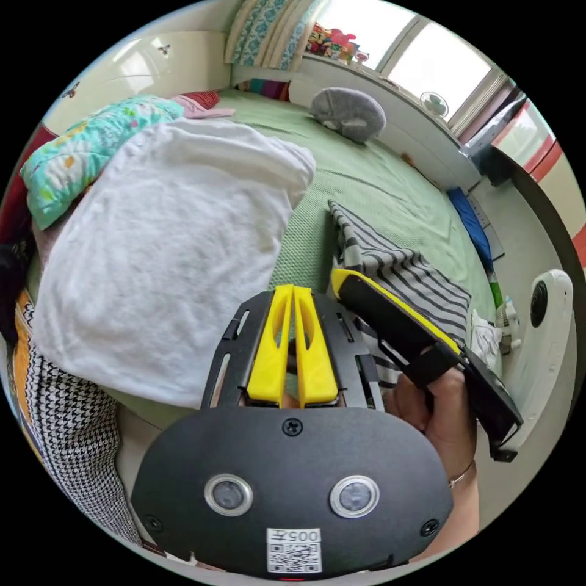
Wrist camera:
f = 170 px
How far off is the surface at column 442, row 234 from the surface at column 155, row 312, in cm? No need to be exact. Going straight from the surface at column 155, row 312 to the surface at column 442, row 234 covers 106cm.
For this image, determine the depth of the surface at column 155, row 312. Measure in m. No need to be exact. The z-distance from the camera to the surface at column 155, row 312 is 0.15m.
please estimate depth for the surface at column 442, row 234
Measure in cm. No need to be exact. Relative to the camera, the surface at column 442, row 234 sits at a depth of 63cm.
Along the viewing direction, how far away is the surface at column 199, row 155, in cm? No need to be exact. The surface at column 199, row 155 lies at roughly 17cm from the camera.
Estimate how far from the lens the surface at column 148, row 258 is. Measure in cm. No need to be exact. Along the camera's viewing axis, the surface at column 148, row 258 is 14cm out.
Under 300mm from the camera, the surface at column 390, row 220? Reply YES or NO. NO
